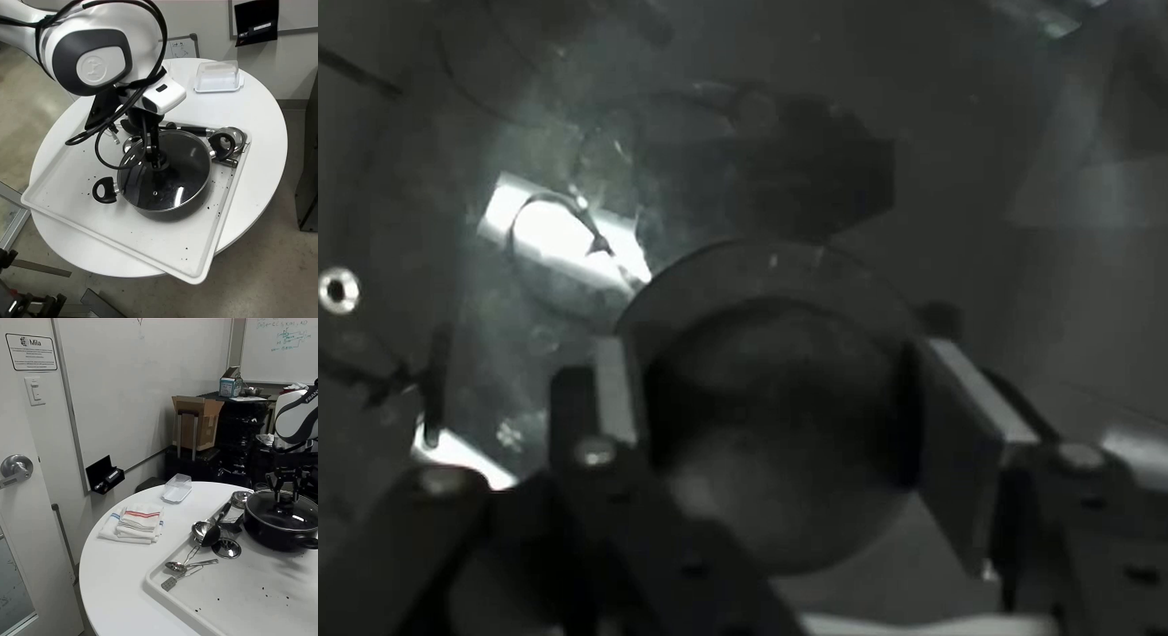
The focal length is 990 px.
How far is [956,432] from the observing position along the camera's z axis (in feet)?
0.497

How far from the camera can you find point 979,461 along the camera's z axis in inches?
5.62

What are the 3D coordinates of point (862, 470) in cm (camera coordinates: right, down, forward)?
(1.9, 2.5, 16.6)

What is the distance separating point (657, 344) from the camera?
168 millimetres

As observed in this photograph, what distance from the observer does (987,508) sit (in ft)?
0.457

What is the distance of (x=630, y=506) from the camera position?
0.109 metres

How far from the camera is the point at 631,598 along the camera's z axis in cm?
9.5

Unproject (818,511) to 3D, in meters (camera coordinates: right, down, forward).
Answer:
(0.012, 0.031, 0.164)

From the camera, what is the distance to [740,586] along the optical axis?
94 millimetres

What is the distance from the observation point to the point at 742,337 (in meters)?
0.167

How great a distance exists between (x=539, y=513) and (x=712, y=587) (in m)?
0.037

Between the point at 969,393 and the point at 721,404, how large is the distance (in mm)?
38

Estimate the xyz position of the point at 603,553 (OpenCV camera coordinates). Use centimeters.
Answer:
(-1.5, 2.4, 10.2)

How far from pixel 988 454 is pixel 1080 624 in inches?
1.73

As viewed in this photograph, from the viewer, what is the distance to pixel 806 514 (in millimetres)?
163

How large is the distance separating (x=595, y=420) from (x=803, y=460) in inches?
1.64

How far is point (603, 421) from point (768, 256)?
0.178ft
